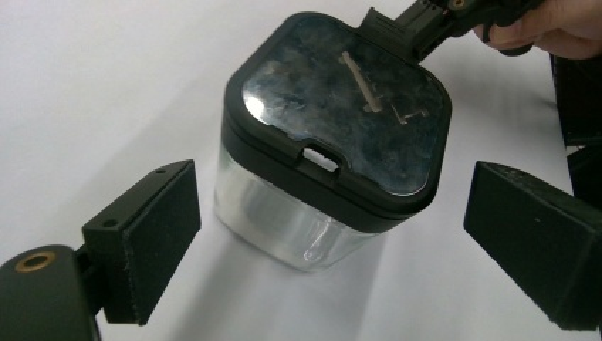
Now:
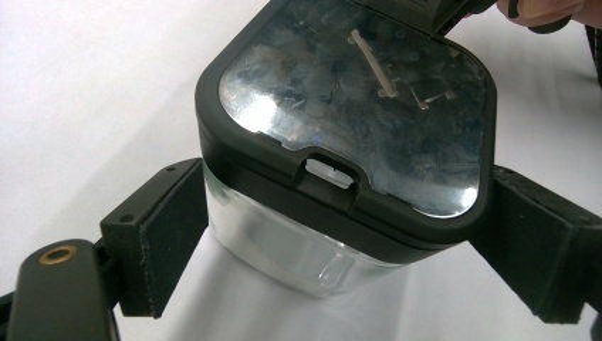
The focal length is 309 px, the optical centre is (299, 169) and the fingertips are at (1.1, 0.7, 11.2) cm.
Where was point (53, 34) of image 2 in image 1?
[76, 29]
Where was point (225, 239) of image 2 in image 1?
[229, 218]
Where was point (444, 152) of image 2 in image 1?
[405, 150]
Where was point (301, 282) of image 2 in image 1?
[291, 256]
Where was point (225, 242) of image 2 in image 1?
[228, 221]
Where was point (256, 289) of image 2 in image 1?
[252, 264]
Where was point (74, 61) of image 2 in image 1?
[94, 55]
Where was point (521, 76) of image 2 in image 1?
[491, 95]
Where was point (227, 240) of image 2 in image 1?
[231, 219]
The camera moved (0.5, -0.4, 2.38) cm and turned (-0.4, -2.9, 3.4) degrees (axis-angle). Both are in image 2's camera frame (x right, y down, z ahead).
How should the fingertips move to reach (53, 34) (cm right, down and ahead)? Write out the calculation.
In image 1: (76, 29)
Lens distortion: small
Corrected for the turn = (76, 29) rotated by (0.4, 2.9, -3.4) degrees = (91, 44)
Parallax in x = 91 - 53 = 38 px
Pixels from centre = 91 - 299 = -208 px
Depth = (focal length * move right - pixels from centre * move ahead) / parallax = (309 * 0.5 - (-208) * 2.38) / 38 = (154.5 - (-495.04)) / 38 = 649.54 / 38 = 17.1 cm
Right of the camera ≈ -13.8 cm
Down from the camera ≈ -7.6 cm
Offset = (right, down, depth) - fingertips = (-13.8, -7.6, 17.1) - (1.1, 0.7, 11.2) = (-14.9, -8.3, 5.9) cm
If I closed now, would that point be between the fingertips? no
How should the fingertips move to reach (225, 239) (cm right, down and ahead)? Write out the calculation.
In image 1: (229, 218)
Lens distortion: small
Corrected for the turn = (229, 218) rotated by (0.4, 2.9, -3.4) degrees = (248, 219)
Parallax in x = 248 - 225 = 23 px
Pixels from centre = 248 - 299 = -51 px
Depth = (focal length * move right - pixels from centre * move ahead) / parallax = (309 * 0.5 - (-51) * 2.38) / 23 = (154.5 - (-121.38)) / 23 = 275.88 / 23 = 12.0 cm
Right of the camera = (x - centre x) * depth / focal length = (225 - 299) * 12.0 / 309 = -2.9 cm
Down from the camera = (y - centre y) * depth / focal length = (239 - 169) * 12.0 / 309 = 2.7 cm
Offset = (right, down, depth) - fingertips = (-2.9, 2.7, 12.0) - (1.1, 0.7, 11.2) = (-4.0, 2.0, 0.8) cm
If I closed now, would that point be between the fingertips? no
